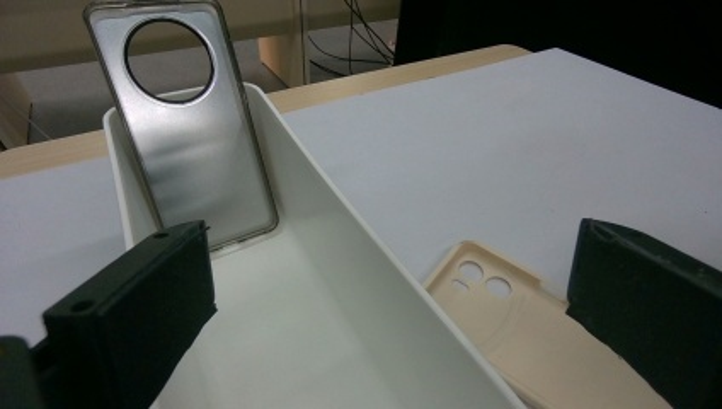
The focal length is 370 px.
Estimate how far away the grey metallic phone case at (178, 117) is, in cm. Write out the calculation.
True size ≈ 7.7 cm
Edges: (129, 134), (243, 96)
Size in pixels = √((243 - 129)² + (134 - 96)²) = 120 px
Distance from the camera = focal length × true size / size in pixels = 370 × 7.7 / 120 = 23.7 cm
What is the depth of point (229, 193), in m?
0.27
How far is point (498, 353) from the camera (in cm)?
22.0
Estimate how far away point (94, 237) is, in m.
0.28
